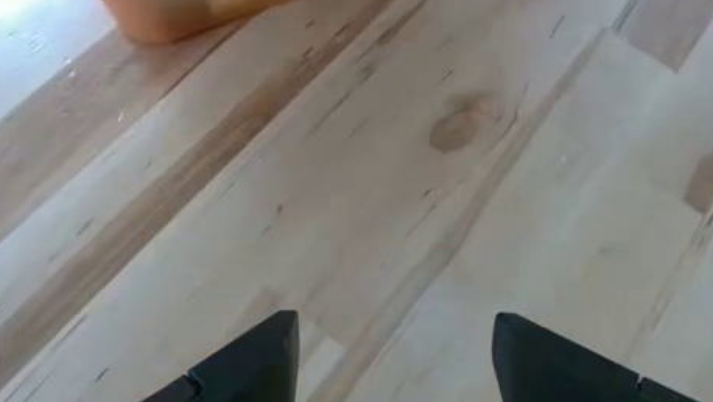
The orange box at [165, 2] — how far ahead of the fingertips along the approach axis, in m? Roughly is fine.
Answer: 0.14 meters.
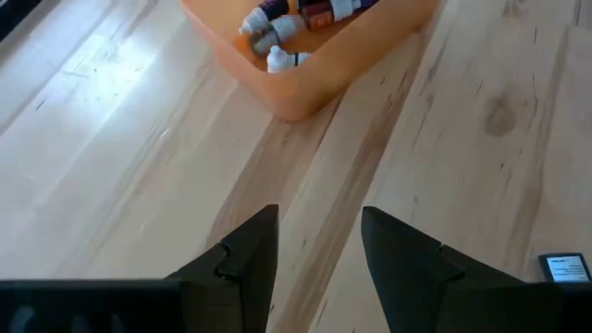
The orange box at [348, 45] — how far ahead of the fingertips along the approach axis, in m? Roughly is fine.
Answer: 0.12 meters.
